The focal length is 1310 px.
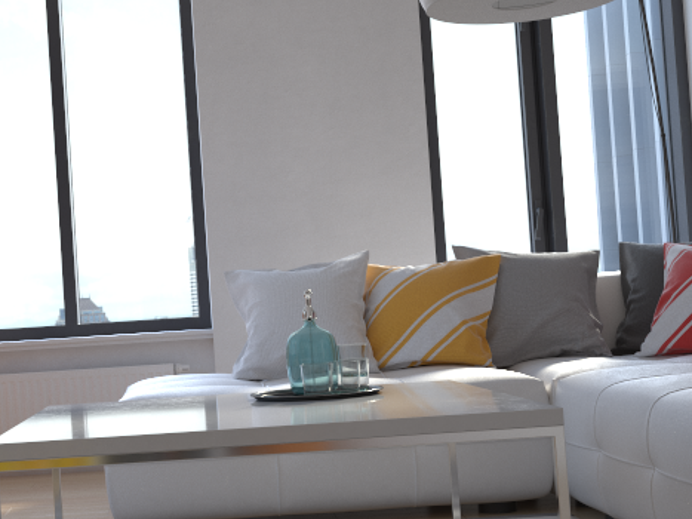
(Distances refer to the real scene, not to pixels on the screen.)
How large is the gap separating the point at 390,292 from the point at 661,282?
0.96 meters

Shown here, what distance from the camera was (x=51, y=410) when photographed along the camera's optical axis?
10.8ft

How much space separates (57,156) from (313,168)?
1218 millimetres

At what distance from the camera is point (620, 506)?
136 inches

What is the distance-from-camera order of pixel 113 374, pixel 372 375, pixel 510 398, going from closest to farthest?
pixel 510 398, pixel 372 375, pixel 113 374

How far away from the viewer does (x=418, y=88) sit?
590 centimetres

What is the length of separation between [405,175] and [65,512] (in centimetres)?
221

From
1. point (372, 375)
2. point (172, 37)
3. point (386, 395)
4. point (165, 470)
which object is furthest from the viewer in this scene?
point (172, 37)

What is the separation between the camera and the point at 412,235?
5863 millimetres

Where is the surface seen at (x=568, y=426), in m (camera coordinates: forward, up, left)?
(3.84, -0.48, -0.63)

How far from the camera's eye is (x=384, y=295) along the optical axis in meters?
4.71

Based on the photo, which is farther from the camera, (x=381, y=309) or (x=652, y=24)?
(x=652, y=24)

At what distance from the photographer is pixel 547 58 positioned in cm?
632

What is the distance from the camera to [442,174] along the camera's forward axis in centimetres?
637

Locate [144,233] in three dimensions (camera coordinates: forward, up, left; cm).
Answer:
(619, 12, 96)

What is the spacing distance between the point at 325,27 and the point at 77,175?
53.9 inches

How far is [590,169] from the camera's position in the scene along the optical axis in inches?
254

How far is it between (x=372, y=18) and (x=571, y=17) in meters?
1.12

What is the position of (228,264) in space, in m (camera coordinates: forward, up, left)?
(5.77, -0.02, 0.52)

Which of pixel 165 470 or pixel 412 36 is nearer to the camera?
pixel 165 470

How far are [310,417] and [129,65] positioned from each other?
12.8 feet

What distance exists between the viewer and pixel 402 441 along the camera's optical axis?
249 centimetres

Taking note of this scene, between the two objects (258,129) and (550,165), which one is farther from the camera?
(550,165)
